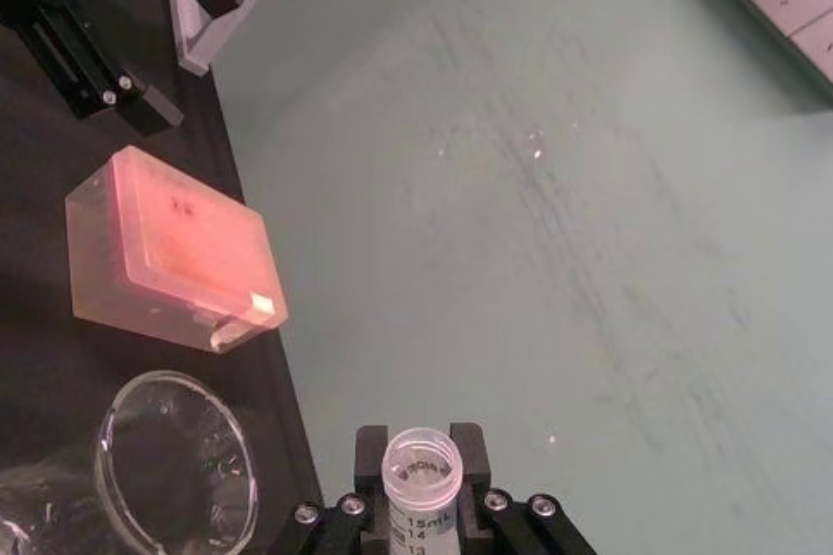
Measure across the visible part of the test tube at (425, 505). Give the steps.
True size ≈ 1.3 cm
Endpoints: (390, 505), (454, 505)
Size in pixels = 454 - 390 = 64 px
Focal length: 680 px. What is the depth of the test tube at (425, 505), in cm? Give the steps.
Depth = focal length * true size / size in pixels = 680 * 1.3 / 64 = 13.8 cm
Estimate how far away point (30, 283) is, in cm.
34.4
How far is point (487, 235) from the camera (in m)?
0.85
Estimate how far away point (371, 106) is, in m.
1.00
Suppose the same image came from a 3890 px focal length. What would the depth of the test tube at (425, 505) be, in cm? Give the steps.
Depth = focal length * true size / size in pixels = 3890 * 1.3 / 64 = 79.0 cm
